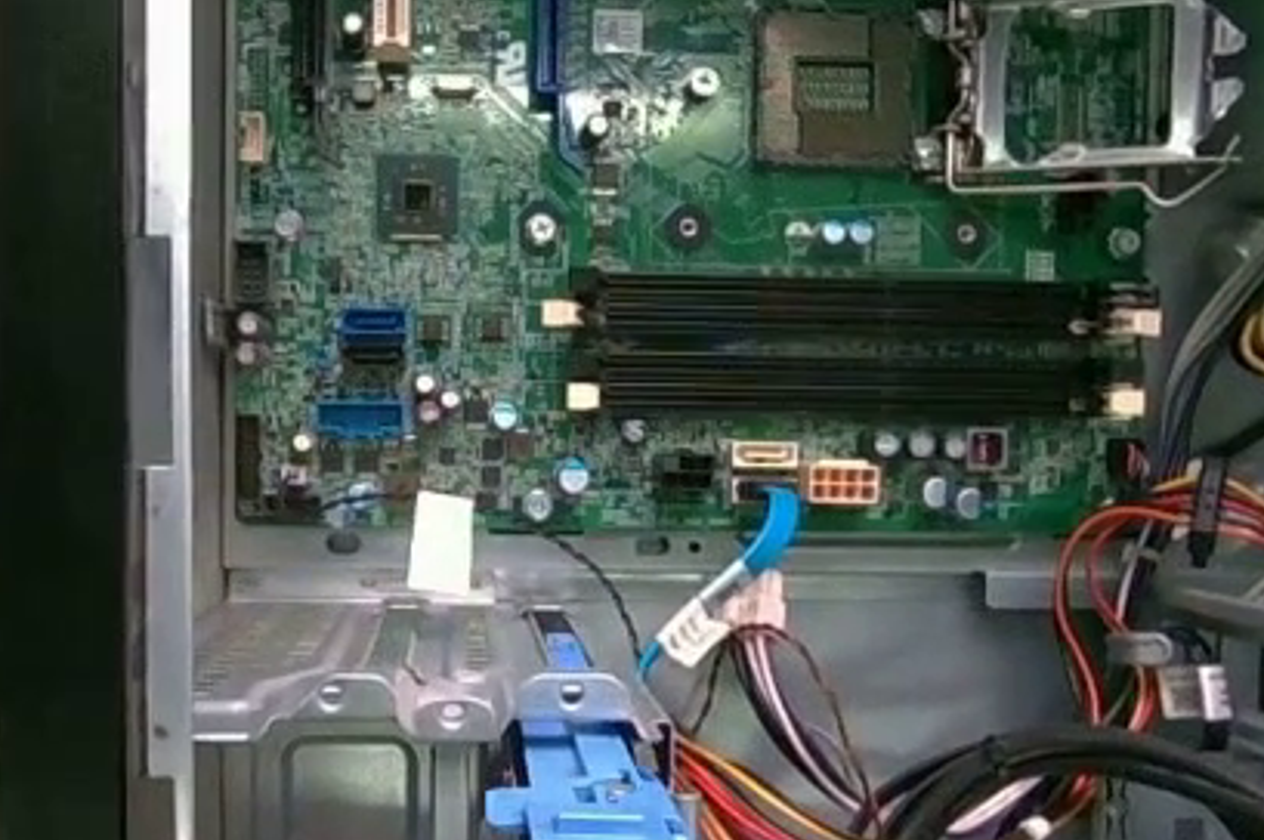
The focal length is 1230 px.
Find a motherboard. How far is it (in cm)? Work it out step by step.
Location: (610, 245)
Endpoints: (236, 132), (1163, 132)
Size in pixels = 1163 - 236 = 927 px
Physical size ≈ 23.8 cm
Distance = focal length · physical size / size in pixels = 1230 · 23.8 / 927 = 31.6 cm
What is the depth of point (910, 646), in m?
0.341
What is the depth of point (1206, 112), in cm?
29.6
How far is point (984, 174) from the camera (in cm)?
31.9
